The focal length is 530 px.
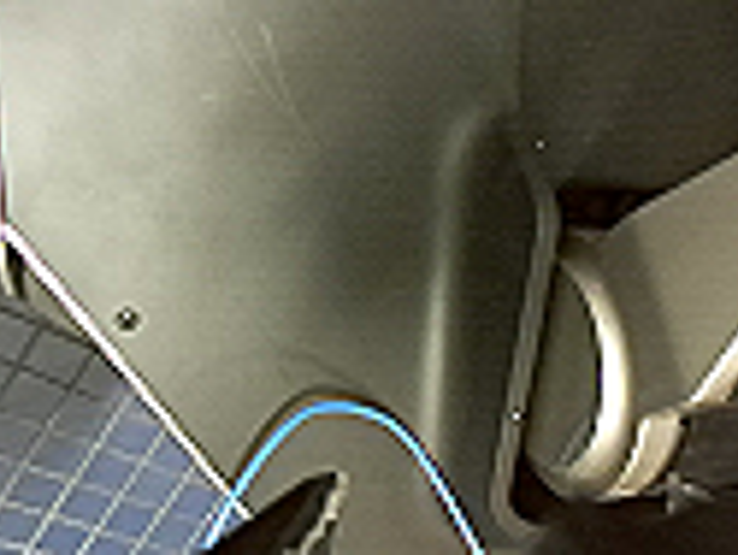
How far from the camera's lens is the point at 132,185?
231mm

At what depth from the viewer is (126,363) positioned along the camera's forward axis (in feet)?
0.799

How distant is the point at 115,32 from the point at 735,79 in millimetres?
342

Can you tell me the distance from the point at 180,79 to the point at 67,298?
0.343ft

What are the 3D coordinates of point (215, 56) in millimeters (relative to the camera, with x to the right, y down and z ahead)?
(-64, -93, 228)

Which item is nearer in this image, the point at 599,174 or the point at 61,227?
the point at 61,227

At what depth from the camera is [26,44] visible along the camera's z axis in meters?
0.214

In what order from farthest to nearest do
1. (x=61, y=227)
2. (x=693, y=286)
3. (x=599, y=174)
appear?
(x=599, y=174)
(x=61, y=227)
(x=693, y=286)

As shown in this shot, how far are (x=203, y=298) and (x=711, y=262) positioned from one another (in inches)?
8.19

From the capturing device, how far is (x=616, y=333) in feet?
0.670

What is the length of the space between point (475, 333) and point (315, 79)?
139 millimetres

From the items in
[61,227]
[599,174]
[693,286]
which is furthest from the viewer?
[599,174]

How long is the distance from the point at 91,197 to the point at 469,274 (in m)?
0.170

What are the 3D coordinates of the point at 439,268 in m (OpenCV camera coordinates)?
(0.035, -0.004, 0.260)

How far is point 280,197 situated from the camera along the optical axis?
0.245 meters

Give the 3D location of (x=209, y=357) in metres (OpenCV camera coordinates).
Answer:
(-0.075, 0.038, 0.253)

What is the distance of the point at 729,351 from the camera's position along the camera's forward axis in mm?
172

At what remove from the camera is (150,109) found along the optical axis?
22.7 centimetres

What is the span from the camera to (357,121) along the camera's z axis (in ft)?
0.802

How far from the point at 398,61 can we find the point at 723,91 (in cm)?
21.8

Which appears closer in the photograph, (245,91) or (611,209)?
(245,91)

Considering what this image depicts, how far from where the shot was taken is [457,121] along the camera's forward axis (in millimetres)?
250
